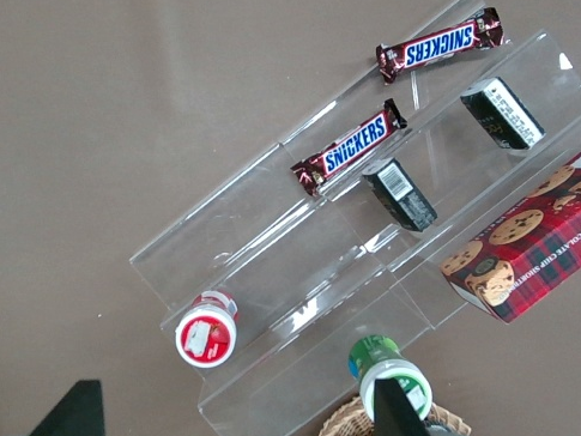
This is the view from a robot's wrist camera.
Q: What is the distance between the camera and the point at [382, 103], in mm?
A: 570
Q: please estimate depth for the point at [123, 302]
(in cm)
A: 58.9
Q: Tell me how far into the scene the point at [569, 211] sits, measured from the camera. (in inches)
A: 15.0
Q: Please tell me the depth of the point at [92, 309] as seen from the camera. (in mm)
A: 587
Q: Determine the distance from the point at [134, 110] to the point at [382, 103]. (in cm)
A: 29.8
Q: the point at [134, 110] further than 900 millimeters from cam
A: no
